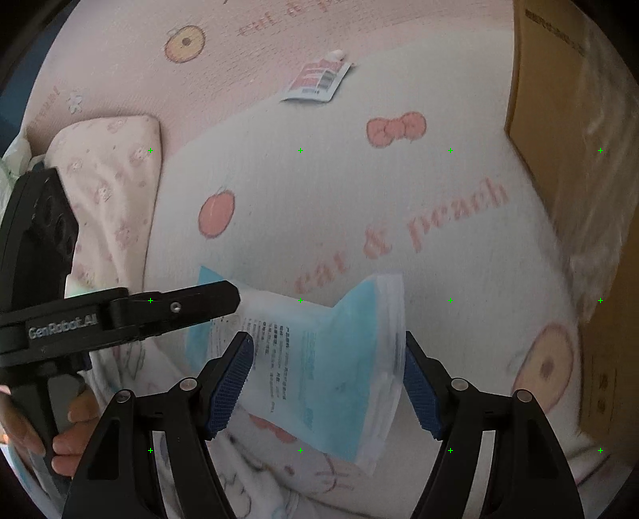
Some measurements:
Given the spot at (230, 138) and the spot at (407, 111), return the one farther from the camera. It's the spot at (230, 138).
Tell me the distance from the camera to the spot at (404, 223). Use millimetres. About 164 mm from the camera.
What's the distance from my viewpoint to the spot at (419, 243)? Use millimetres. Estimated at 158 mm.
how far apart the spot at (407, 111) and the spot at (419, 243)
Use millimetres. About 125 mm apart.
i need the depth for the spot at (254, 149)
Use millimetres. 229 mm from the camera.
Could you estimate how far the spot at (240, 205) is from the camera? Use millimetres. Approximately 220 mm.
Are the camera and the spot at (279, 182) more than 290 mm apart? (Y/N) N
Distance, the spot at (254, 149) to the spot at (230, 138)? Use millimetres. Around 52 mm.
